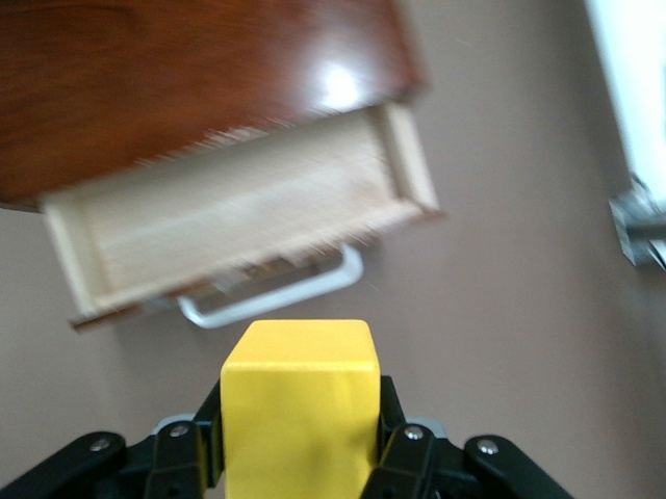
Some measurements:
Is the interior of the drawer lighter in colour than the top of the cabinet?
Yes, it is lighter.
Report the depth value at the drawer @ (x=239, y=214). In metres, please.
0.401 metres
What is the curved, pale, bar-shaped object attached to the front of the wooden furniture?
A drawer handle
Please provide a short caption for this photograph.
A robotic gripper holds a yellow block near an open wooden drawer.
If you measured straight from the yellow block @ (x=301, y=400) to the drawer @ (x=239, y=214) with a ruler, what would you get in metres?
0.297 metres
